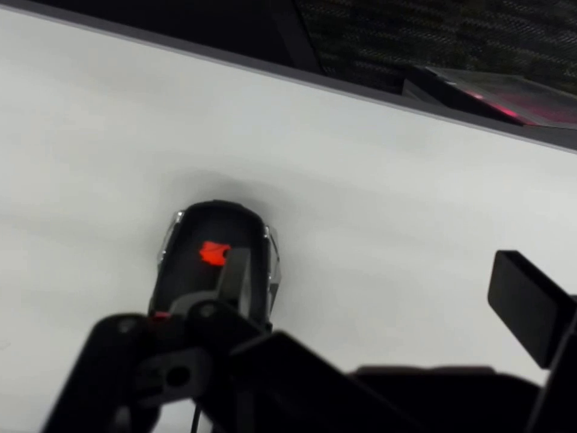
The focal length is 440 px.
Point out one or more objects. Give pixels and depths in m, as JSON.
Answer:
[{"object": "rounded black mouse", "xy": [194, 258], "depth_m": 0.195}]

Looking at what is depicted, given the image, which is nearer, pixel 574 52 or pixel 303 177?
pixel 303 177

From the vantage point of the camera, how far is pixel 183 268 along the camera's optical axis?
195 mm

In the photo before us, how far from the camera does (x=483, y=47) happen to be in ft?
3.131

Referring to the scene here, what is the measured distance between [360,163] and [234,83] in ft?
0.227

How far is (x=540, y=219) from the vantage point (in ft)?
0.730

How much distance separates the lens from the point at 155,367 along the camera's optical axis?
0.106m

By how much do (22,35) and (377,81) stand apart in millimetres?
886

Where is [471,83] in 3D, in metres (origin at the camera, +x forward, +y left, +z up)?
(0.757, -0.315, 0.229)

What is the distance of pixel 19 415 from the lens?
28.8cm

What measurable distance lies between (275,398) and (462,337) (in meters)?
0.205

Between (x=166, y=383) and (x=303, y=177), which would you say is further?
(x=303, y=177)

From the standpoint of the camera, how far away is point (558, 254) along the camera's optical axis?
0.759ft

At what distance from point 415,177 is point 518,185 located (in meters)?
0.051

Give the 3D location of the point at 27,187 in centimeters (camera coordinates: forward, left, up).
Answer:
(21.8, 12.8, 1.4)

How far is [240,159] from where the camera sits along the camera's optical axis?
0.210 meters

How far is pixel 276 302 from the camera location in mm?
246

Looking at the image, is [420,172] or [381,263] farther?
[381,263]
